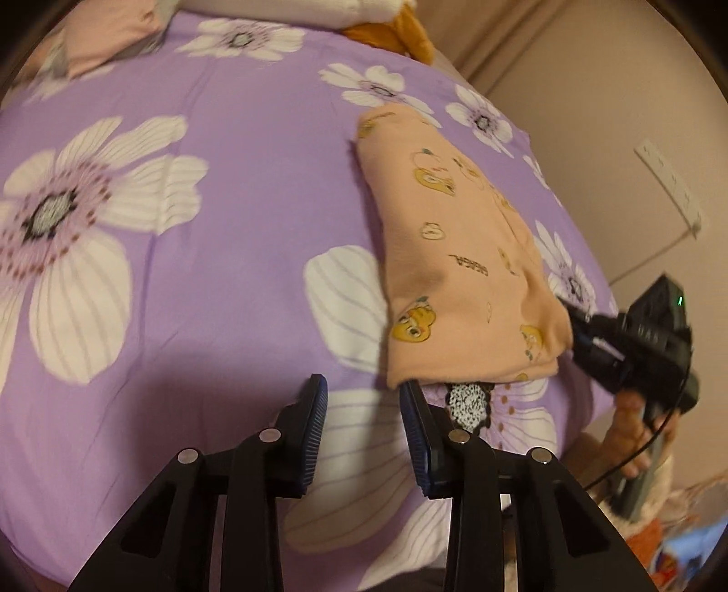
- depth of the purple flowered bedspread at pixel (237, 254): 5.3 inches.
- the folded peach garment at pixel (460, 273) distance from lens: 5.6 inches.
- farthest of pixel (434, 528) and pixel (482, 267): Pixel (482, 267).
- pixel (235, 407) observed depth: 4.0 inches.
- depth reading for pixel (459, 528): 1.8 inches.
- more distant: pixel (401, 278) or pixel (403, 445): Pixel (401, 278).
- pixel (283, 178) z-depth: 6.9 inches.
